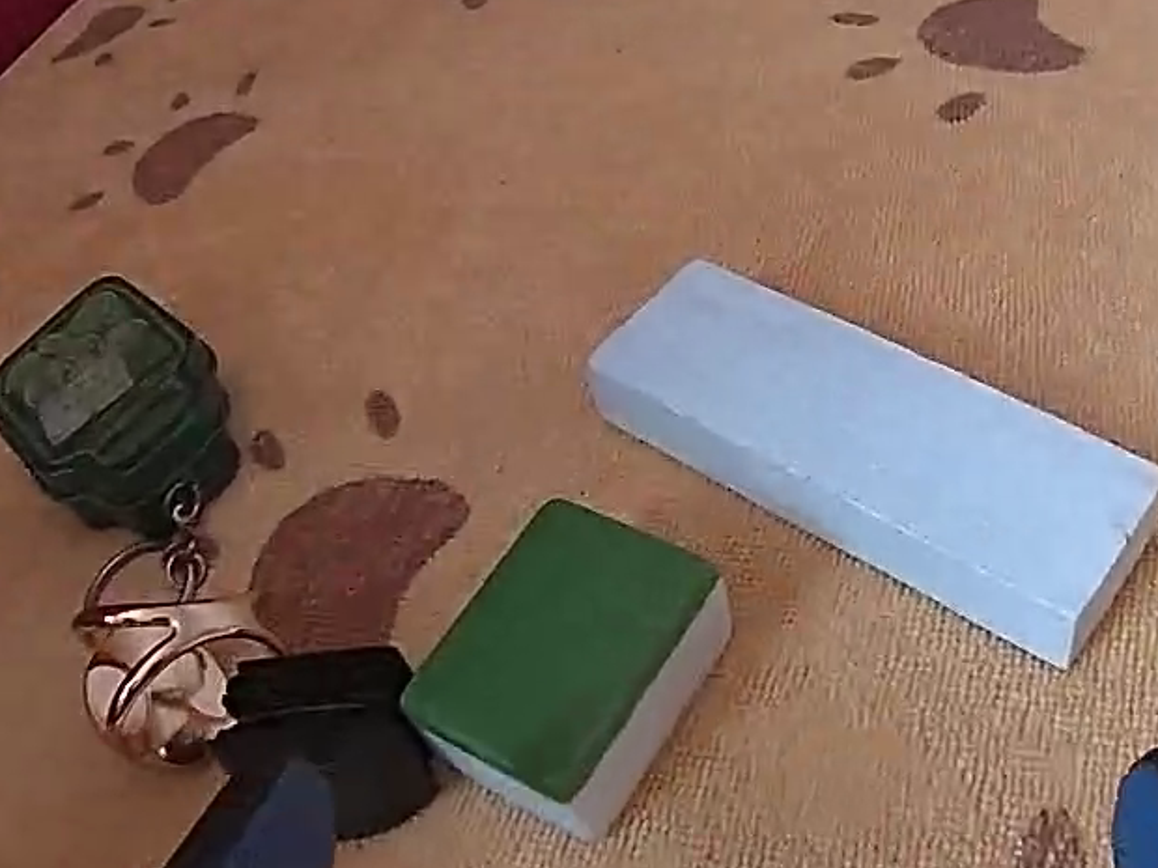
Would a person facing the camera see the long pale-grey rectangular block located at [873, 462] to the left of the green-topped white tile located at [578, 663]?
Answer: yes
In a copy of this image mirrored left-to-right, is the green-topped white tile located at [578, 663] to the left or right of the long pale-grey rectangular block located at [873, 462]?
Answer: right
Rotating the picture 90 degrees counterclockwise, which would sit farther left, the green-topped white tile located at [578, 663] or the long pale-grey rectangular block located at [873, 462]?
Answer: the long pale-grey rectangular block
